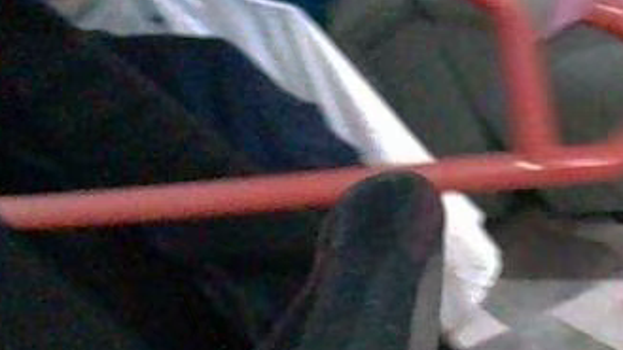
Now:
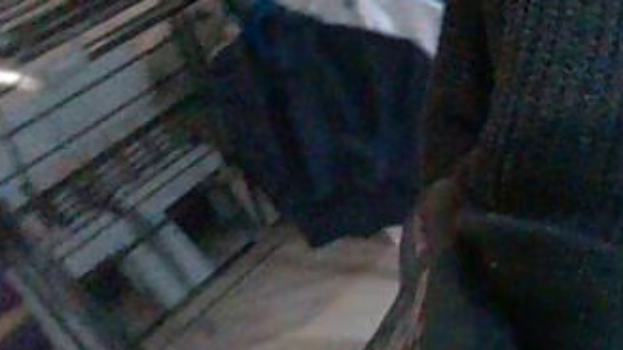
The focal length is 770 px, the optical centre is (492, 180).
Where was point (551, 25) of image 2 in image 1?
moved
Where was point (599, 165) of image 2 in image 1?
moved
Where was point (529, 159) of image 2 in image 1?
moved
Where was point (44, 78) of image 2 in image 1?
out of view
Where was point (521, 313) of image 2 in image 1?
on the gripper
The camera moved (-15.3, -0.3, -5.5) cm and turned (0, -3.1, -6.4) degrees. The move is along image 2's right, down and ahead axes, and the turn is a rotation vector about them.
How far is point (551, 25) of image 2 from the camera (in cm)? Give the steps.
Match in image 1: it moved, so can't triangulate
Depth by eye ≈ 6.8 cm
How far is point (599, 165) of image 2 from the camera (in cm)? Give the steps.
Match in image 1: it moved, so can't triangulate
Depth by eye ≈ 6.6 cm
